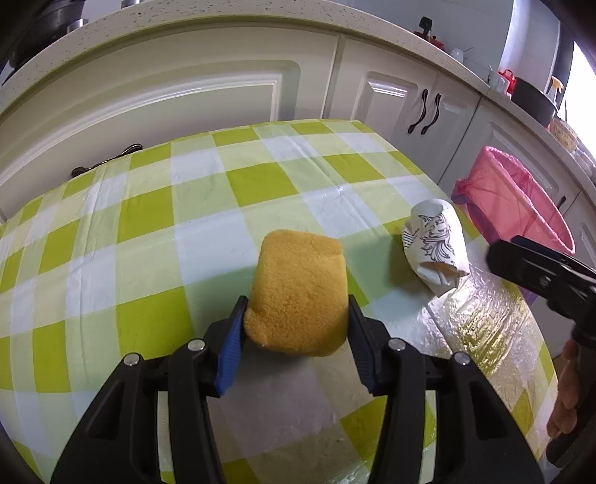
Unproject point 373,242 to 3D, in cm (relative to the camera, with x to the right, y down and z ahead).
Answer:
(6.4, -0.2, 18.4)

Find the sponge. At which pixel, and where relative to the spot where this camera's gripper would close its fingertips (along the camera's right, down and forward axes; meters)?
(300,294), offset (0.002, -0.011, -0.022)

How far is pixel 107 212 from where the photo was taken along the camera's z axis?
167 millimetres

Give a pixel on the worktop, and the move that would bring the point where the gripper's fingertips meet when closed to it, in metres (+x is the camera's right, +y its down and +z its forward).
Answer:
[149, 231], offset (-0.121, -0.046, 0.031)

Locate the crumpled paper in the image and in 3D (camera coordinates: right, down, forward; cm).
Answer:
(436, 244), at (8.7, -0.1, 12.4)

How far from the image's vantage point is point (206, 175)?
0.693ft

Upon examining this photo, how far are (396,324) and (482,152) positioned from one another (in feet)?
1.01

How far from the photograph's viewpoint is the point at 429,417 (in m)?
0.10

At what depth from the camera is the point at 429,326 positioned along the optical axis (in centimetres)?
14.2

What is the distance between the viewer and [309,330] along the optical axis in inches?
3.96

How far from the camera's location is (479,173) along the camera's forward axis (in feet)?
0.81

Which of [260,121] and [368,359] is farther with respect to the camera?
[260,121]

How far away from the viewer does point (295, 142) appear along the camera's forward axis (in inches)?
10.62

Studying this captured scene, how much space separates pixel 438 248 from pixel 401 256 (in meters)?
0.06

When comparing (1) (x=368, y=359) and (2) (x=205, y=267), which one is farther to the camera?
(2) (x=205, y=267)

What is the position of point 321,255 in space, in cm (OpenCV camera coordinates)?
(1.3, 0.6, 12.4)

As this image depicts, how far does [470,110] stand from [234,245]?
820 millimetres

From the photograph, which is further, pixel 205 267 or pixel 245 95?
pixel 245 95

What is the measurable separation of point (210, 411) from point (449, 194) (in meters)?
0.94

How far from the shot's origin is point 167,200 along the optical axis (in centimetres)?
18.5
